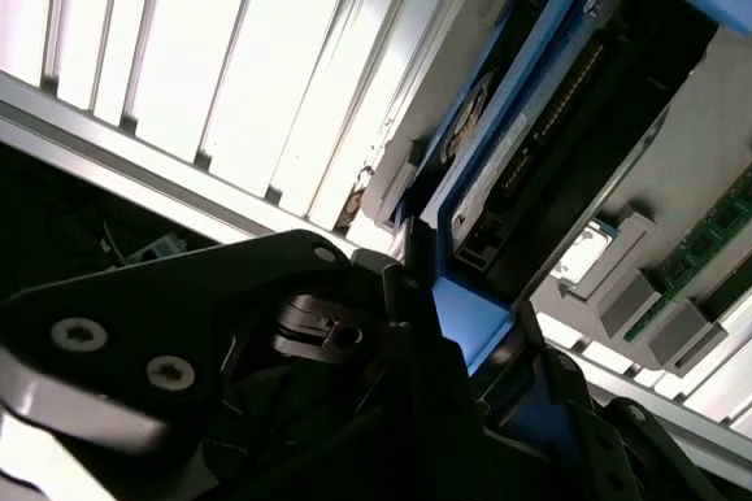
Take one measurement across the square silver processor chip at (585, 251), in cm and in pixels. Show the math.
True size ≈ 3.4 cm
Opposite edges: (563, 280), (605, 226)
Size in pixels = √((605 - 563)² + (280 - 226)²) = 68 px
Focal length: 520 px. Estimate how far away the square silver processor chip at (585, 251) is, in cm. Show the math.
Distance = focal length × true size / size in pixels = 520 × 3.4 / 68 = 26.0 cm
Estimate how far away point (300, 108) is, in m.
0.253
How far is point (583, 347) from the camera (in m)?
0.316
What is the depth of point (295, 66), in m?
0.244
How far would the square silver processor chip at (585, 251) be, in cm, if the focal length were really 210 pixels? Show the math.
Distance = focal length × true size / size in pixels = 210 × 3.4 / 68 = 10.5 cm
